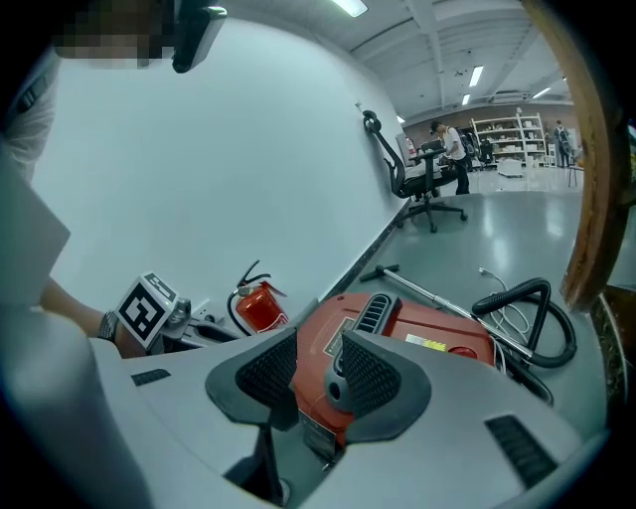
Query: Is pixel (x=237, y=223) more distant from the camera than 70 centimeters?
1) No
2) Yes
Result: 1)
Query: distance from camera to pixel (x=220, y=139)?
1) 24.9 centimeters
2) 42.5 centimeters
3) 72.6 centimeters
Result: 2)
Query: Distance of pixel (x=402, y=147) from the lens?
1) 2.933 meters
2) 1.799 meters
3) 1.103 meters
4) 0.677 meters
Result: 2)
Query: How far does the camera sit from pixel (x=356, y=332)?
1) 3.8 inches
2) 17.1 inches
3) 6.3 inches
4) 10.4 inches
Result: 1)
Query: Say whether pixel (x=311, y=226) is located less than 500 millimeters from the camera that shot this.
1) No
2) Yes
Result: 1)
